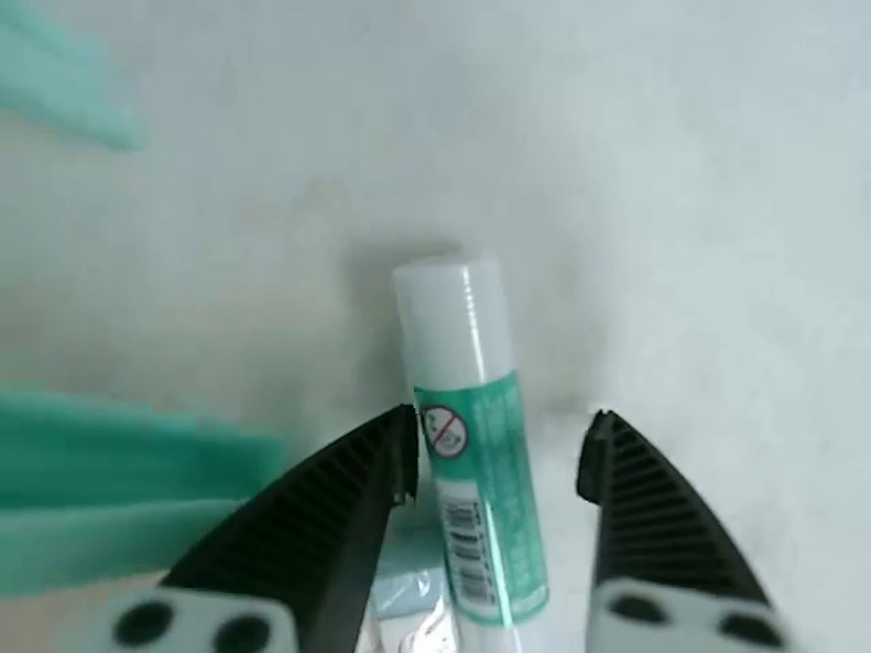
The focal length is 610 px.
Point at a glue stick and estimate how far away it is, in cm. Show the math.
Pixel: (449, 298)
Opposite edges: (431, 463), (525, 448)
Span in pixels = sqrt((525 - 431)^2 + (463 - 448)^2) = 95 px
Real span ≈ 2.2 cm
Depth = focal length * real span / span in pixels = 610 * 2.2 / 95 = 14.1 cm
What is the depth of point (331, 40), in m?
0.14
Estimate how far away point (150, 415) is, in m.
0.15
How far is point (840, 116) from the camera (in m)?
0.14
